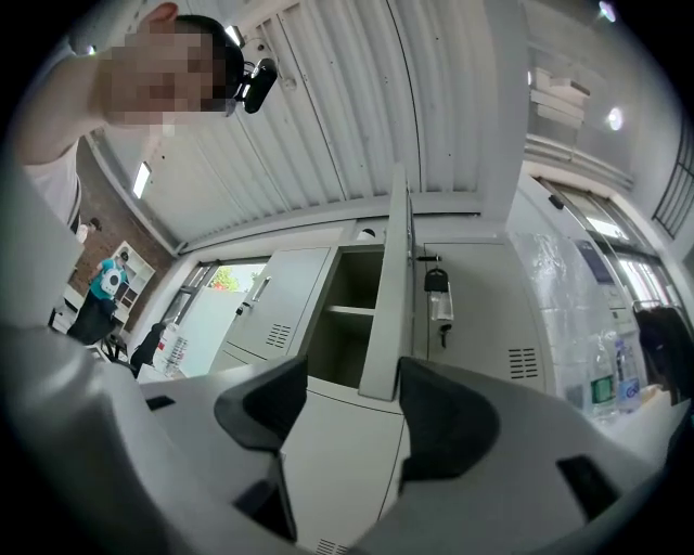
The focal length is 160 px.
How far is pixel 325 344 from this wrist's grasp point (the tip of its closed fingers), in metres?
0.43

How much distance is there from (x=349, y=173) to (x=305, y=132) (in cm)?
53.9

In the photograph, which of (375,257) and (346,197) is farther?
(346,197)

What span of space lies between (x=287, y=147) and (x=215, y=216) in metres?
1.87

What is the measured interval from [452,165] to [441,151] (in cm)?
15.2

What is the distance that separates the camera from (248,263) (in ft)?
7.45

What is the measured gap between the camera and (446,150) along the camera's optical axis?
0.99 metres

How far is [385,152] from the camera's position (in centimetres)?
114.0

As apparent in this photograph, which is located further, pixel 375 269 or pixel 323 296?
pixel 375 269

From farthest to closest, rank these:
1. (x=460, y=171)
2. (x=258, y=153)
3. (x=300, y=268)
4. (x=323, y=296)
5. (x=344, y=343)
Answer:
(x=258, y=153) → (x=460, y=171) → (x=344, y=343) → (x=300, y=268) → (x=323, y=296)

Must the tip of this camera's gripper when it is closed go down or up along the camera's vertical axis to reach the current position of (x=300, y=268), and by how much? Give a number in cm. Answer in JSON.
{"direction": "up", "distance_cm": 8.5}

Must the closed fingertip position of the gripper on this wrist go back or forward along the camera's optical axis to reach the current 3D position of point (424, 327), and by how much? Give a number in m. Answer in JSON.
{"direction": "forward", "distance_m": 0.227}

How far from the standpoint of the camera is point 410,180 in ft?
4.21

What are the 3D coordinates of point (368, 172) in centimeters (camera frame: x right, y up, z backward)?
(15.1, 93.1, -131.4)

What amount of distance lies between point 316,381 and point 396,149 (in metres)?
1.55

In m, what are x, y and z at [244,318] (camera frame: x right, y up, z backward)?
(-0.367, -0.141, -0.497)

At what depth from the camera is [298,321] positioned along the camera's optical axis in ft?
1.42

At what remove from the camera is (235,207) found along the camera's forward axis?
6.295 ft

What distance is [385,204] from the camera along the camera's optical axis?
1358 mm

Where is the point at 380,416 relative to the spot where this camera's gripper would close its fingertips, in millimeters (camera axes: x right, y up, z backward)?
(60, -206, -140)

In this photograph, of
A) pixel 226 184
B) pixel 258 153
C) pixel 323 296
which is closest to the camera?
pixel 323 296

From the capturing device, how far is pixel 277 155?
129.7 centimetres

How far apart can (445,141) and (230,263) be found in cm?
332.4

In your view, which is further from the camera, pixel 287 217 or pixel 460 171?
pixel 287 217

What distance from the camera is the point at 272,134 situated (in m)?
1.13

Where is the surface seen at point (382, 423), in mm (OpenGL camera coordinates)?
(57, -267, -238)

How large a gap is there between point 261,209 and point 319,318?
6.659ft
